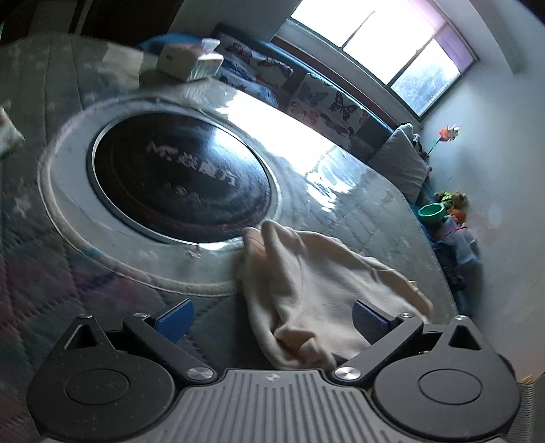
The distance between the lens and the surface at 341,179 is 0.484 meters.
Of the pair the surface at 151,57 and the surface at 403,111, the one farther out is the surface at 403,111.
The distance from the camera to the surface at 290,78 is 1.547 meters.
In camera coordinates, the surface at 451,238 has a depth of 1.619 meters.
